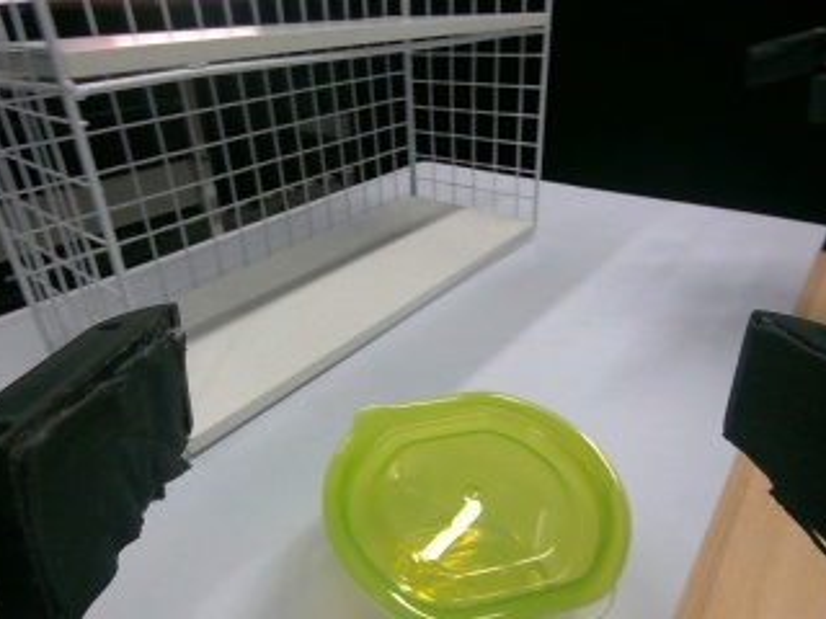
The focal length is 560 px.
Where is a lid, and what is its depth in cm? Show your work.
Pixel: (476, 506)
Opposite edges: (323, 509), (625, 500)
Span in the image = √((625 - 323)² + (509 - 500)²) = 302 px
True span ≈ 10.2 cm
Depth = focal length · true span / span in the image = 560 · 10.2 / 302 = 18.9 cm
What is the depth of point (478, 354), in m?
0.377
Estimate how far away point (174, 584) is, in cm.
23.3
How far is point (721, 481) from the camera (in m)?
0.274
